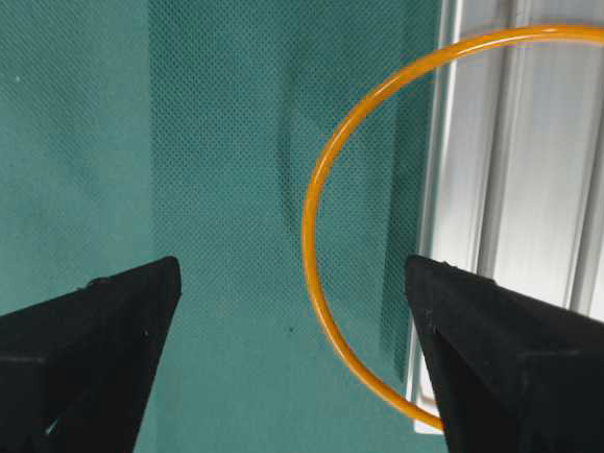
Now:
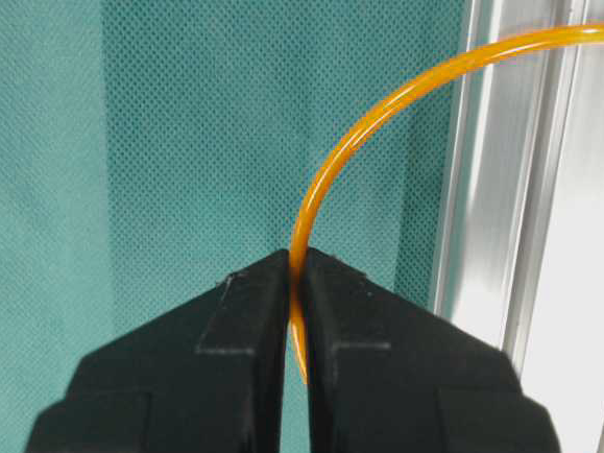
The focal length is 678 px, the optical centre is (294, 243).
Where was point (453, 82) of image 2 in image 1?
[430, 74]
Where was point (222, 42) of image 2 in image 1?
[244, 43]
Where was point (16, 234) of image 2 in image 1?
[74, 202]
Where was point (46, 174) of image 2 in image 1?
[100, 152]
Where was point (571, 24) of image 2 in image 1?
[516, 25]
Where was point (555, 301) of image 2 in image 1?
[512, 247]
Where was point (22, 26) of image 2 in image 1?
[83, 32]
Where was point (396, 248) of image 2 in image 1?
[386, 211]
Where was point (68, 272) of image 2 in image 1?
[116, 234]
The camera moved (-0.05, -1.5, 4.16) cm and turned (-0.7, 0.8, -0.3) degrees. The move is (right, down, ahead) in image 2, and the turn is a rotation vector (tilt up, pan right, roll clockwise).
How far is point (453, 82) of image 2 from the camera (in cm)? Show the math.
In image 1: (430, 74)
Lens distortion: small
Without the rotation = (430, 74) rotated by (0.7, -0.8, 0.3) degrees = (421, 66)
Parallax in x = 421 - 453 = -32 px
Pixels from centre = 421 - 294 = 127 px
Depth = (focal length * move right - pixels from centre * move ahead) / parallax = (678 * (-0.05) - 127 * 4.16) / (-32) = (-33.9 - 528.32) / (-32) = -562.22 / (-32) = 17.6 cm
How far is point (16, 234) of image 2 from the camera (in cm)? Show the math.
In image 1: (74, 202)
Lens distortion: small
Without the rotation = (74, 202) rotated by (0.7, -0.8, 0.3) degrees = (64, 192)
Parallax in x = 64 - 16 = 48 px
Pixels from centre = 64 - 294 = -230 px
Depth = (focal length * move right - pixels from centre * move ahead) / parallax = (678 * (-0.05) - (-230) * 4.16) / 48 = (-33.9 - (-956.8)) / 48 = 922.9 / 48 = 19.2 cm
